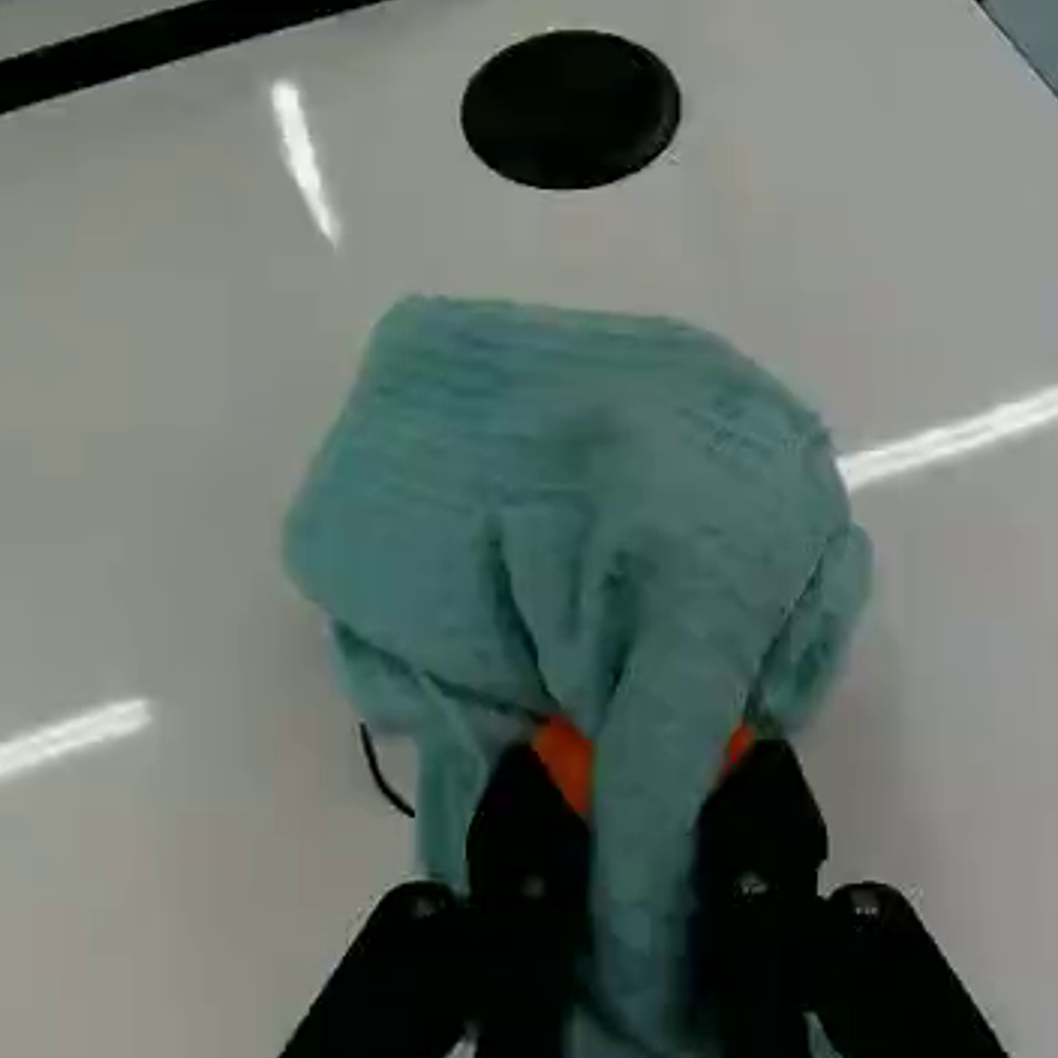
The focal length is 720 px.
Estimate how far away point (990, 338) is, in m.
0.258
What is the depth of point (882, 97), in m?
0.297
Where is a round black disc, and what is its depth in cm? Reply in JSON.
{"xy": [572, 106], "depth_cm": 29.5}
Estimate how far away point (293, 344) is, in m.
0.261
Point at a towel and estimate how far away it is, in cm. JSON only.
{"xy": [572, 512], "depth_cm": 14.9}
